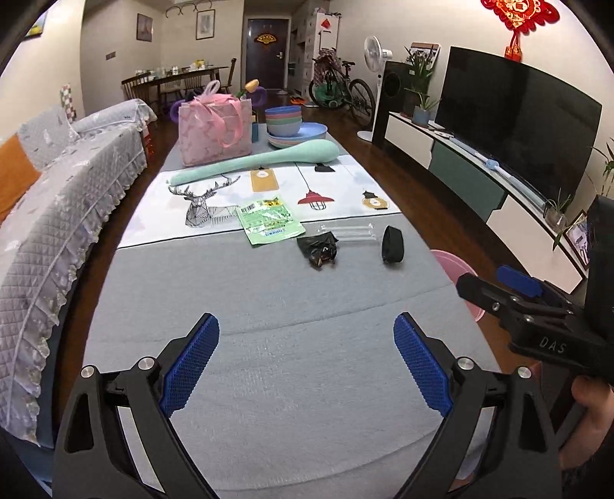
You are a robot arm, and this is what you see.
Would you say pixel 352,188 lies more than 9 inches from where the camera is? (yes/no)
Yes
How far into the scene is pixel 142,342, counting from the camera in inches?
Maybe 9.3 inches.
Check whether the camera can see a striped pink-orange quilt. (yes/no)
No
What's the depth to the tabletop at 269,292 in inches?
The tabletop at 269,292 sits about 12.5 inches away.
